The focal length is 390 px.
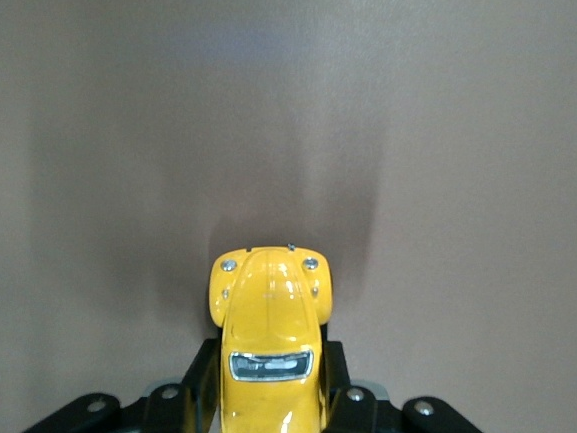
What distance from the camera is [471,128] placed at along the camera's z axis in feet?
0.526

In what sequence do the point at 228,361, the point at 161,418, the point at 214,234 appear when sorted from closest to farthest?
the point at 161,418
the point at 228,361
the point at 214,234

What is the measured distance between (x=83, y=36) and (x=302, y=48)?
3.23 inches

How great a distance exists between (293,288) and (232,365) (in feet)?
0.114

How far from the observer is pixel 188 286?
0.161 m

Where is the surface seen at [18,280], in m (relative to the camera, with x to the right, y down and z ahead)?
(-0.108, 0.026, 0.156)

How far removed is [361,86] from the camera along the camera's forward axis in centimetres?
15.5

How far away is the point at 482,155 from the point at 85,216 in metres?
0.165

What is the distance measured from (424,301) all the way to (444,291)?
1.0 centimetres

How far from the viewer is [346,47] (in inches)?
6.01

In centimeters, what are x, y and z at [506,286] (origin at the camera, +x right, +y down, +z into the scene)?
(9.9, 3.2, 17.1)

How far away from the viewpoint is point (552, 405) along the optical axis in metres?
0.181

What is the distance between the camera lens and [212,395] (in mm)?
141

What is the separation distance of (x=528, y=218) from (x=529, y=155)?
0.028 metres

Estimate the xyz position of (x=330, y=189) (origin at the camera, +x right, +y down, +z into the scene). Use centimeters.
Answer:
(1.7, -1.1, 16.0)

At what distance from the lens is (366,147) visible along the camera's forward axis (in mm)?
158

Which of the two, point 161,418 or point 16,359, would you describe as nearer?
point 161,418

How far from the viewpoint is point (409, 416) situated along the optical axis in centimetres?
10.3

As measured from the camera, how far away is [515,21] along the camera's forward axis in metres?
0.156

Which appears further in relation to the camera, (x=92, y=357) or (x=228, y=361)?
(x=92, y=357)

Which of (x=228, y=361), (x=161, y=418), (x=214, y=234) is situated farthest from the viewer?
(x=214, y=234)

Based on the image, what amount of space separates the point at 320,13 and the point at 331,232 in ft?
0.284

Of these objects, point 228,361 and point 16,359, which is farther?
point 16,359
